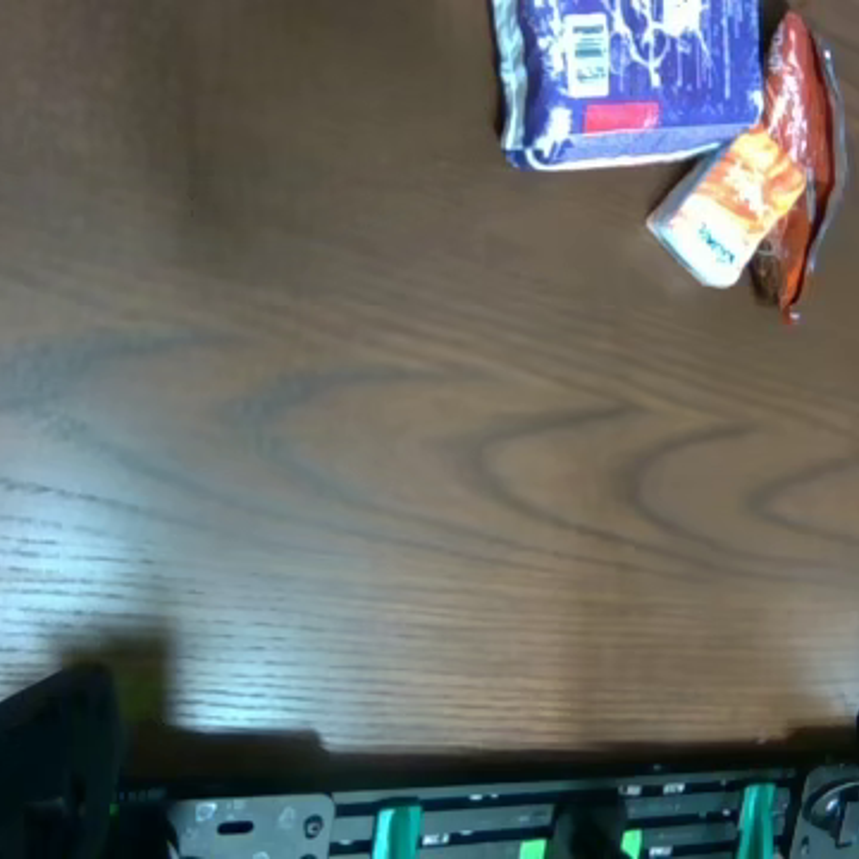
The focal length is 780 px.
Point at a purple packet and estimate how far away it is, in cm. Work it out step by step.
Pixel: (633, 72)
Endpoints: (504, 84), (762, 84)
Apparent span = 762 - 504 = 258 px
Real span: about 12.5 cm
Distance = focal length * real span / apparent span = 780 * 12.5 / 258 = 37.8 cm
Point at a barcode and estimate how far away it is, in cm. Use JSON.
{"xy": [581, 34], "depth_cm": 33.7}
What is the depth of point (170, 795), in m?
0.337
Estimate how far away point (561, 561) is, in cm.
42.9
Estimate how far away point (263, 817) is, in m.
0.347
